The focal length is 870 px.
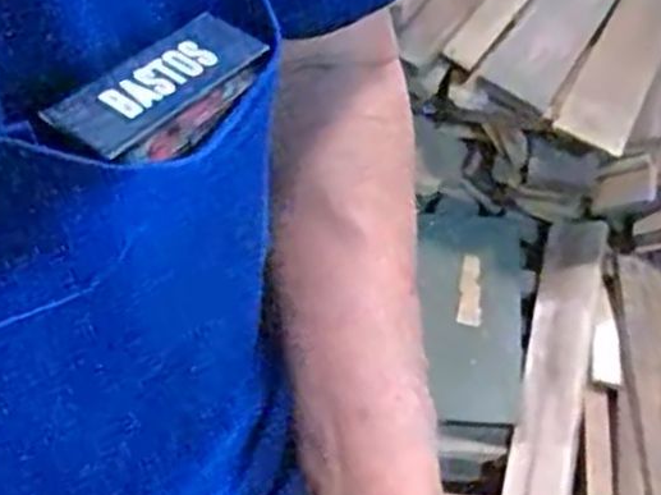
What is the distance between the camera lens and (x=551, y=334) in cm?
121.5

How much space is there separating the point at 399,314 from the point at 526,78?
0.877 meters

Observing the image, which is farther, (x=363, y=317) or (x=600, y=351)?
(x=600, y=351)

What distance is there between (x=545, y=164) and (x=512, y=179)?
6.0 centimetres

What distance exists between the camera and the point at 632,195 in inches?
48.44

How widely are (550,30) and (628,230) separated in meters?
0.308

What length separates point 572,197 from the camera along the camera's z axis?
1227 millimetres

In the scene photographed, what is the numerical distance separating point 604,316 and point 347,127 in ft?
2.979

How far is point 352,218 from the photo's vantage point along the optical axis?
376 mm

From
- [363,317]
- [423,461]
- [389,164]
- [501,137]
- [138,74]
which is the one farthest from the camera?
[501,137]

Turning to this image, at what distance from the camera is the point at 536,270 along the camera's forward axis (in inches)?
50.23

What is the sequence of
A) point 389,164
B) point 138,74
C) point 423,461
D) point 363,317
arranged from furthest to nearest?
point 389,164 → point 363,317 → point 423,461 → point 138,74

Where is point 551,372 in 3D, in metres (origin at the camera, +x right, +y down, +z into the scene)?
(0.304, 0.172, 1.181)

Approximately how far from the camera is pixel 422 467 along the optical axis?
1.055 ft

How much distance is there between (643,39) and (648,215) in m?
0.285

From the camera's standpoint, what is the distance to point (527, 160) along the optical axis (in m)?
1.220

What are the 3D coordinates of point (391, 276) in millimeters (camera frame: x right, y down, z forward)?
(26, 13, 370)

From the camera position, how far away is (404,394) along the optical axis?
33.9cm

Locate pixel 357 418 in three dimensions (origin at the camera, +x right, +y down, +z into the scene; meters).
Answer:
(0.011, 0.067, 0.336)

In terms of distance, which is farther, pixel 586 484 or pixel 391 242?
pixel 586 484

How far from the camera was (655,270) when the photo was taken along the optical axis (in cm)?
122.1

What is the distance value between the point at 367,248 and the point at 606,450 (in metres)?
0.843

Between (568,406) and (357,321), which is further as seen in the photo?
(568,406)
